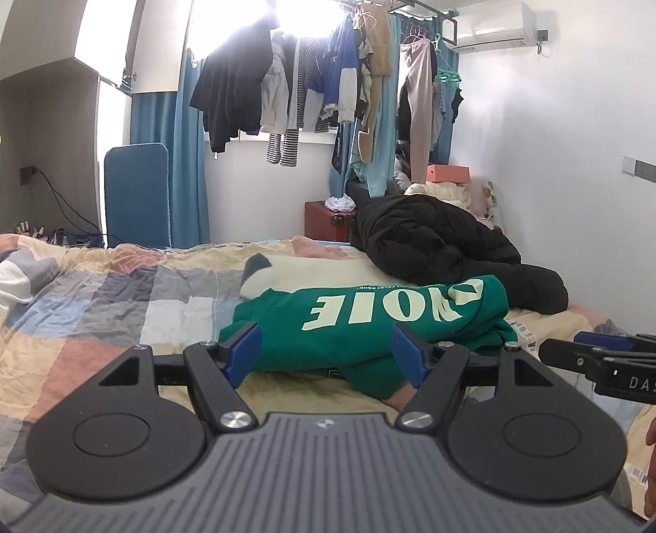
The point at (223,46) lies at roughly 1274 millimeters from the camera.
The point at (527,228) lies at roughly 1764 millimeters from the camera.
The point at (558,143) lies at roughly 1457 millimeters from the camera.
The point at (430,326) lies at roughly 436 millimeters from the camera.
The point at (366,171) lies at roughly 1878 millimeters from the camera.
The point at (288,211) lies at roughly 2693 millimeters from the camera.
